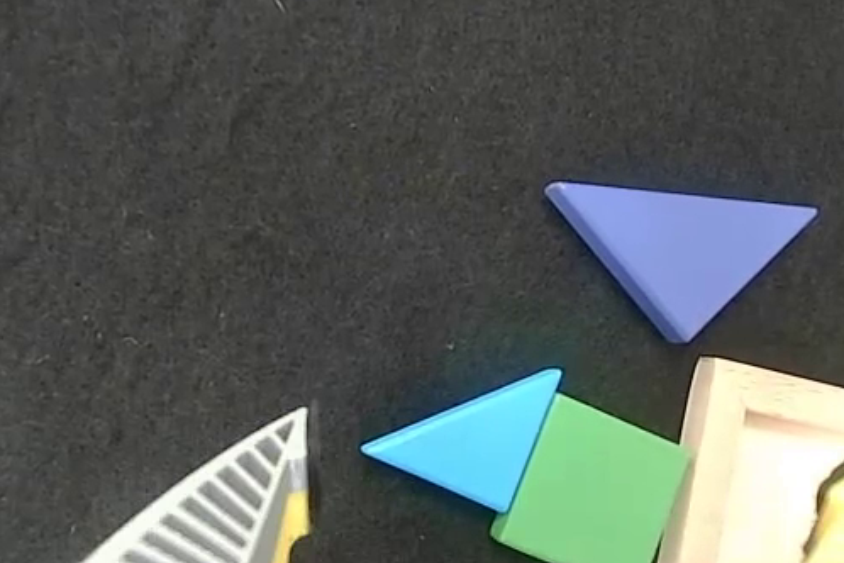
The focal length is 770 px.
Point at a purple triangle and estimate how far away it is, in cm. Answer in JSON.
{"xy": [682, 248], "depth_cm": 17.4}
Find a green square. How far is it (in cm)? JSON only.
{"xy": [595, 492], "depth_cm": 16.7}
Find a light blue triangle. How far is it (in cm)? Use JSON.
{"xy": [470, 434], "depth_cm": 16.4}
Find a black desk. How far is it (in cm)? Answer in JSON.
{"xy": [90, 121], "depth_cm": 16.3}
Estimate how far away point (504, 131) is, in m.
0.177
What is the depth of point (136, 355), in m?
0.163
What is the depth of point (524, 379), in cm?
17.1
